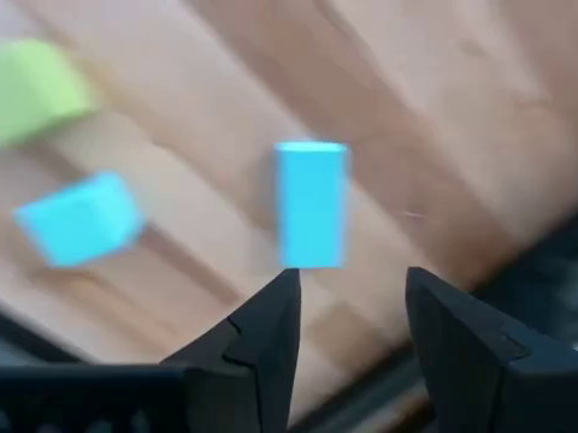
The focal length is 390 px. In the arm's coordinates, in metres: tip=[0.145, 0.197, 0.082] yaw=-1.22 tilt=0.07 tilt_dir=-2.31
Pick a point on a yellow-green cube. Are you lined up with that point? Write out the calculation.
Yellow-green cube: pixel (17, 90)
Going straight down, the gripper lands at: (338, 188)
Offset right in the picture: about -0.118 m
Offset up in the picture: about 0.046 m
Picture right, in the arm's axes = (cos(yaw), sin(yaw)) = (cos(-1.22), sin(-1.22)) = (0.344, -0.939)
Picture up, in the arm's axes = (-sin(yaw), cos(yaw)) = (0.939, 0.344)
Move = offset right * picture right + offset up * picture up = -0.118 * (0.344, -0.939) + 0.046 * (0.939, 0.344) = (0.003, 0.127) m
Target = tip + move = (0.145, 0.197) + (0.003, 0.127) = (0.148, 0.324) m
Length of the move = sqrt(0.003^2 + 0.127^2) = 0.127 m
Lined up (within 0.02 m)? 0.127 >= 0.02, so no
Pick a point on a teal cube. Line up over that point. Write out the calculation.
Teal cube: pixel (84, 221)
Going straight down, the gripper lands at: (338, 188)
Offset right in the picture: about -0.108 m
Offset up in the picture: about -0.006 m
Picture right, in the arm's axes = (cos(yaw), sin(yaw)) = (cos(-1.22), sin(-1.22)) = (0.344, -0.939)
Picture up, in the arm's axes = (-sin(yaw), cos(yaw)) = (0.939, 0.344)
Move = offset right * picture right + offset up * picture up = -0.108 * (0.344, -0.939) + (-0.006) * (0.939, 0.344) = (-0.043, 0.099) m
Target = tip + move = (0.145, 0.197) + (-0.043, 0.099) = (0.102, 0.296) m
Length of the move = sqrt((-0.043)^2 + 0.099^2) = 0.108 m
Already lined up (within 0.02 m)? 0.108 >= 0.02, so no
